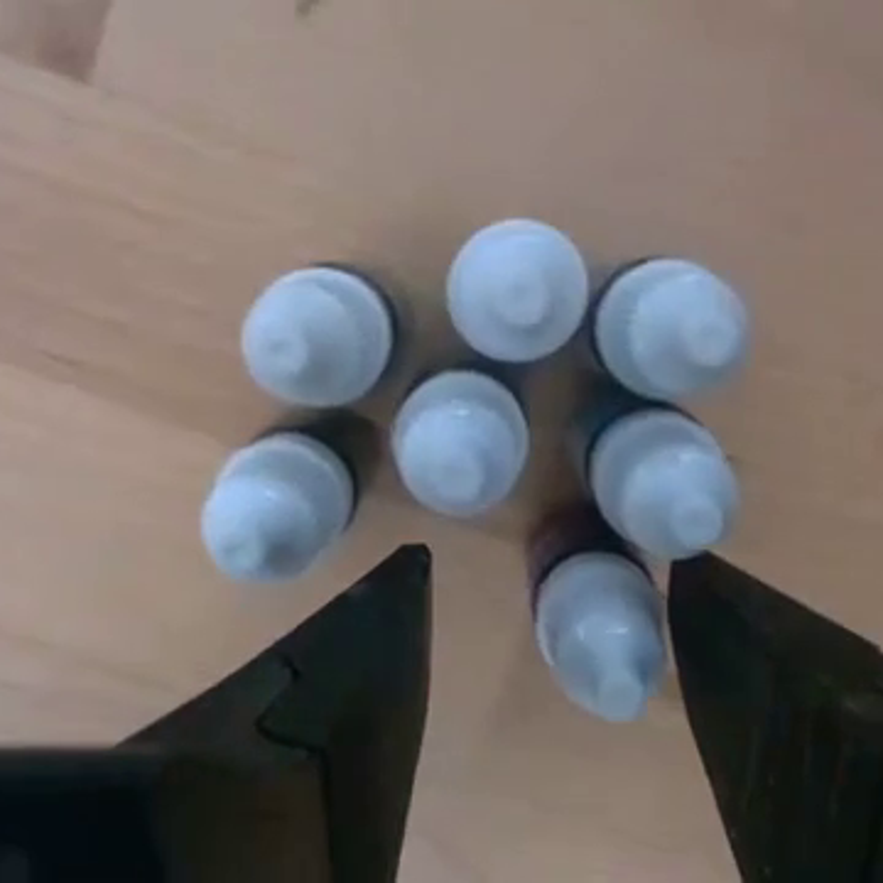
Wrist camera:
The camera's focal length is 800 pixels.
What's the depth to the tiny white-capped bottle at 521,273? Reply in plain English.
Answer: The camera sees the tiny white-capped bottle at 521,273 at a depth of 4 inches.
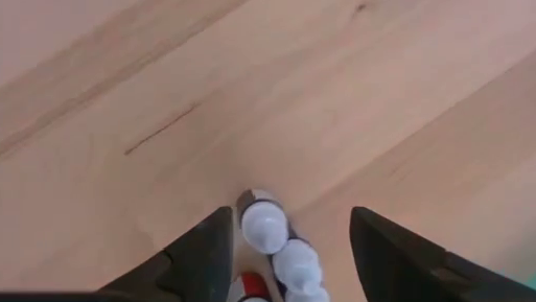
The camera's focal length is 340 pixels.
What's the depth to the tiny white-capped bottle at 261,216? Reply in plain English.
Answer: The camera sees the tiny white-capped bottle at 261,216 at a depth of 5 inches.
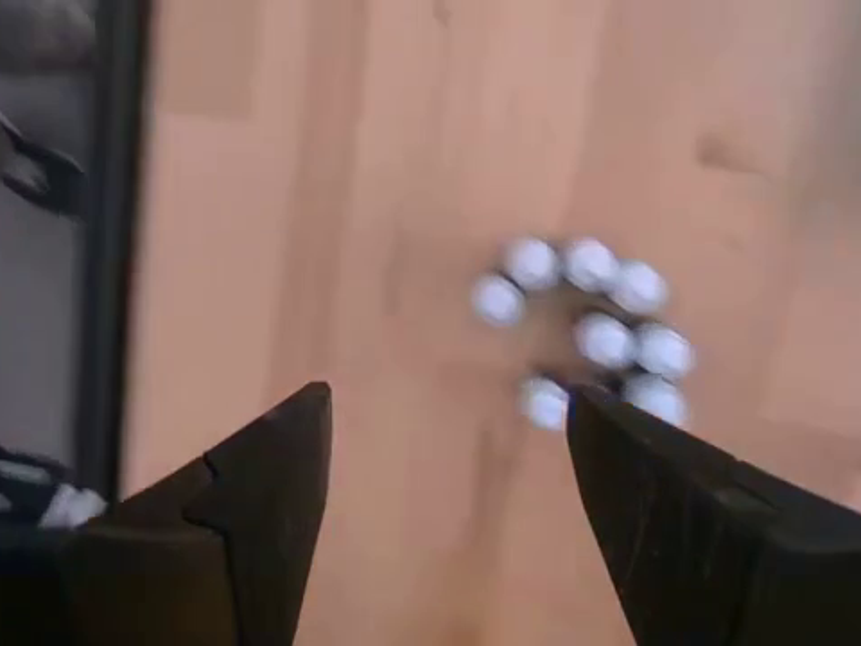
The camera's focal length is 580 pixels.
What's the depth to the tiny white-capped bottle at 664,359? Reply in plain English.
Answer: The camera sees the tiny white-capped bottle at 664,359 at a depth of 8 inches.
